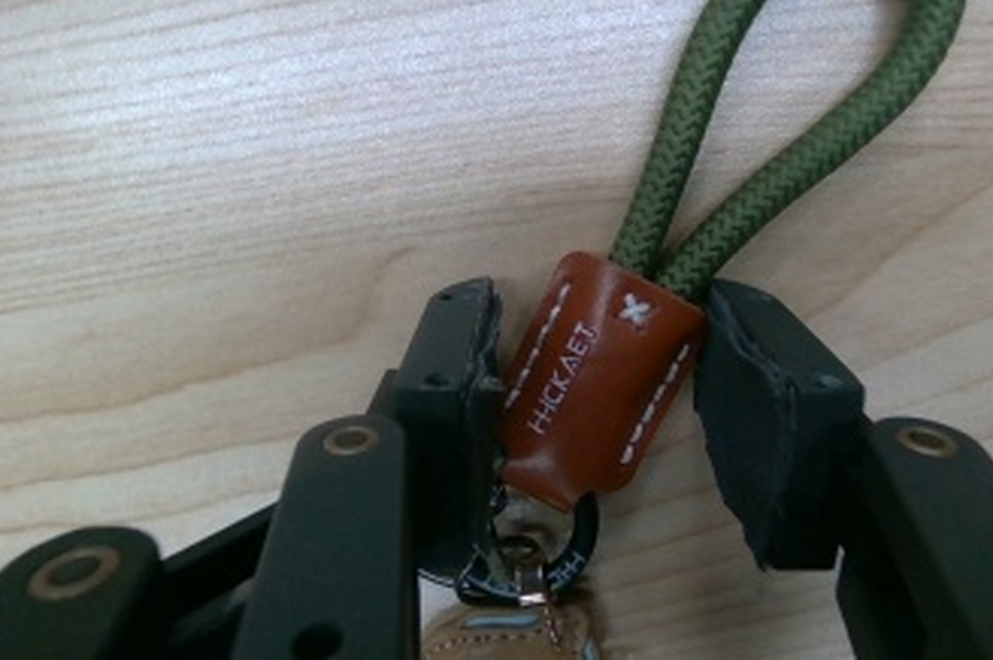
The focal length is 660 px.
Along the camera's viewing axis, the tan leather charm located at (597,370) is 0.091m out.
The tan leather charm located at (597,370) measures 0.021m across.
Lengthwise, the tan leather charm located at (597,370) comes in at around 0.032m.
